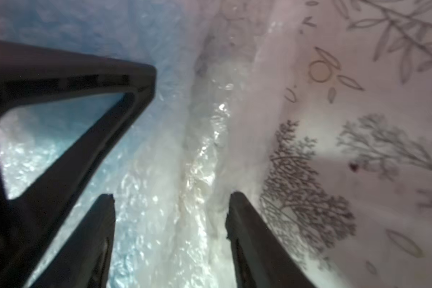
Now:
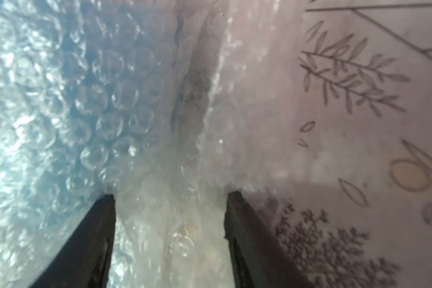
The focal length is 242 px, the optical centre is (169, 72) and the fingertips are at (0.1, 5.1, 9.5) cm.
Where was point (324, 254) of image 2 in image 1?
[271, 146]
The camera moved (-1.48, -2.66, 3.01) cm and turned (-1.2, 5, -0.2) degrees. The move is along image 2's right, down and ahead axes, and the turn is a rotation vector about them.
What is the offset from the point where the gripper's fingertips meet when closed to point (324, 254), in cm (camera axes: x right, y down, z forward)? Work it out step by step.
Same point in image 1: (271, 146)
Lens distortion: small
With the camera's turn undone = (271, 146) rotated by (1.2, -5, 0.2) degrees = (246, 139)
Shift in y = 139 - 254 = -115 px
Pixels from centre = 139 - 72 = 67 px
Depth = (focal length * move down - pixels from centre * move ahead) / shift = (242 * (-2.66) - 67 * 3.01) / (-115) = (-643.72 - 201.67) / (-115) = -845.39 / (-115) = 7.4 cm
Right of the camera ≈ 4.7 cm
Down from the camera ≈ 5.2 cm
From the fingertips = (right, down, depth) - fingertips = (4.7, 5.2, 7.4) - (0.1, 5.1, 9.5) = (4.6, 0.1, -2.1) cm
Would closing now pinch that exact spot? maybe
